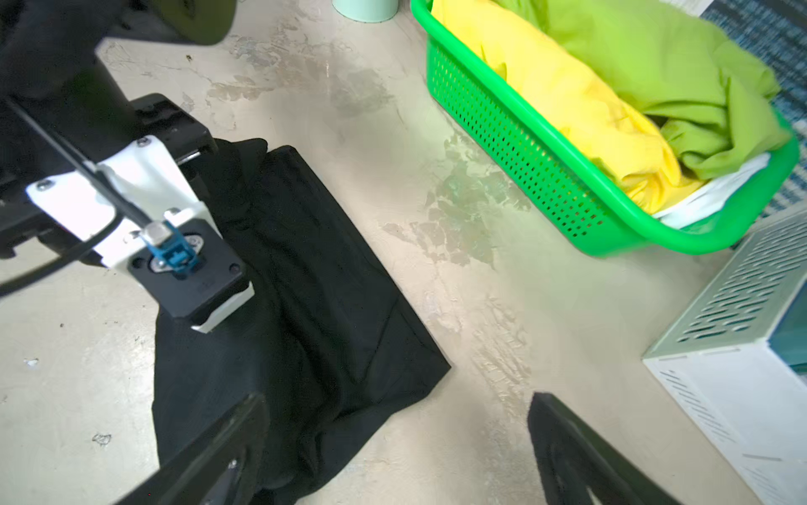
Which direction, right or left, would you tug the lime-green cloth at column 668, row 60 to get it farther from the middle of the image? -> Right.
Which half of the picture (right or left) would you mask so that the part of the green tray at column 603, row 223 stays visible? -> Left.
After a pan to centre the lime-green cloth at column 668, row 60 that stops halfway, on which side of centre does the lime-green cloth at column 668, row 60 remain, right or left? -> Right.
